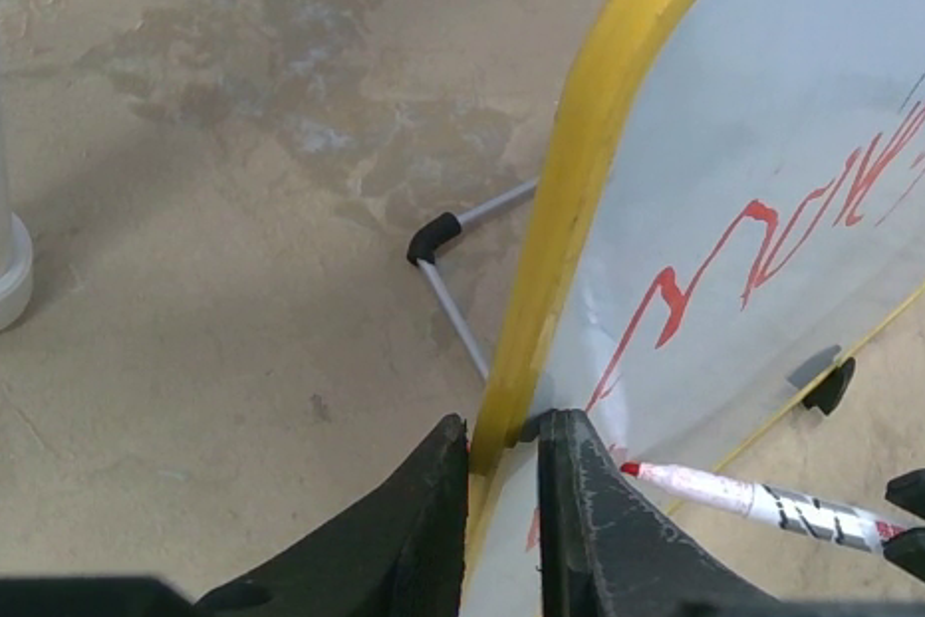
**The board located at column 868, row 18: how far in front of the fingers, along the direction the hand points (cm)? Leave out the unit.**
3.5

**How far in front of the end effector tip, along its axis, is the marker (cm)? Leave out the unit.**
1.4

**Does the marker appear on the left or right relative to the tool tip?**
right

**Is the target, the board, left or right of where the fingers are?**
right

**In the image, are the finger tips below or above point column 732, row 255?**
below

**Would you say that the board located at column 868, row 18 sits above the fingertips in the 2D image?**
yes

